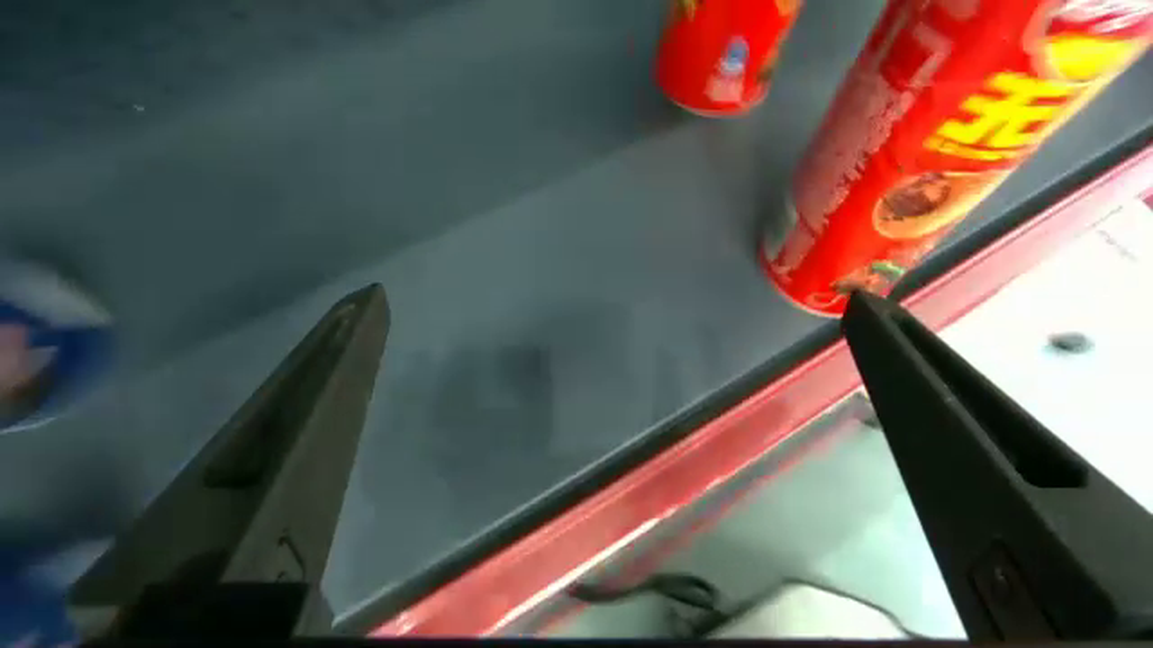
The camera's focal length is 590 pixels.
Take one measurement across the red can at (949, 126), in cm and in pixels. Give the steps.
Physical span ≈ 6.2 cm
Endpoints: (869, 41), (1000, 181)
Span in the image = √((1000 - 869)² + (181 - 41)²) = 192 px
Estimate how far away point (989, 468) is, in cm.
8.3
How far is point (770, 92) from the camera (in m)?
0.343
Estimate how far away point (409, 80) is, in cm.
33.9
